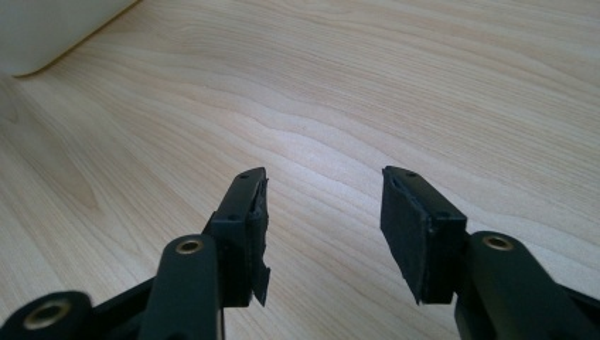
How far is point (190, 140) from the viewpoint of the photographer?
20.9 centimetres

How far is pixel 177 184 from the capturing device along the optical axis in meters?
0.19

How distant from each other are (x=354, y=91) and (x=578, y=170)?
127 millimetres

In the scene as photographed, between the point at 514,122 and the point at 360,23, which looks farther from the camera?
the point at 360,23

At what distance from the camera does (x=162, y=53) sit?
268mm

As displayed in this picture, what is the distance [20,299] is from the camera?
0.17 meters

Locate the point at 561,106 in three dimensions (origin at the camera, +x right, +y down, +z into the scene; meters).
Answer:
(0.148, -0.036, 0.172)

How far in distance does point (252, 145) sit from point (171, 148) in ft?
0.19

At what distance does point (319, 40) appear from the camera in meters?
0.24

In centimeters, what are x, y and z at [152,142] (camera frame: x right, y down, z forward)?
(-10.3, -2.0, 21.5)

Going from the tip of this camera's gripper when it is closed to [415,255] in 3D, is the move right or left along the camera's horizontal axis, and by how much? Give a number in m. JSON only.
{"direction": "right", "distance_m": 0.021}

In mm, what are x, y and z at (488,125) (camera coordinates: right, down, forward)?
(109, -26, 174)

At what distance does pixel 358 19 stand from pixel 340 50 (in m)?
0.04

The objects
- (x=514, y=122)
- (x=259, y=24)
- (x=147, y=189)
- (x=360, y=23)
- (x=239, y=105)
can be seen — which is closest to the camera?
(x=514, y=122)

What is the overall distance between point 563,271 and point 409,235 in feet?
0.34

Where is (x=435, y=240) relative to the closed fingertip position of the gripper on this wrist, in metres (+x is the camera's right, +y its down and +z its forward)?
(0.022, 0.008, -0.042)

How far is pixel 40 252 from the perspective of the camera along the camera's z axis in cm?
18.4

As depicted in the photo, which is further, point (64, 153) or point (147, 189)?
point (64, 153)

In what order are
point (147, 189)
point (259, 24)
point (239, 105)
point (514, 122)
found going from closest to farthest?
point (514, 122)
point (147, 189)
point (239, 105)
point (259, 24)

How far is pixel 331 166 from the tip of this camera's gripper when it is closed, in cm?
6.8

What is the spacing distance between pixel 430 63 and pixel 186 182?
0.18 metres

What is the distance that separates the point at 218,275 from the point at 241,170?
0.13m

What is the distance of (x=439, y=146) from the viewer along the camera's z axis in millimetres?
173

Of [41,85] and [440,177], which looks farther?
[41,85]

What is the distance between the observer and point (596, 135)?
0.525 ft

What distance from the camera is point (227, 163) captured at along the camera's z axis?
0.19m

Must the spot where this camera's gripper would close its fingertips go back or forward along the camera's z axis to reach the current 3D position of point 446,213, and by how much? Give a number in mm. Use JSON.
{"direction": "back", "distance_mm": 41}
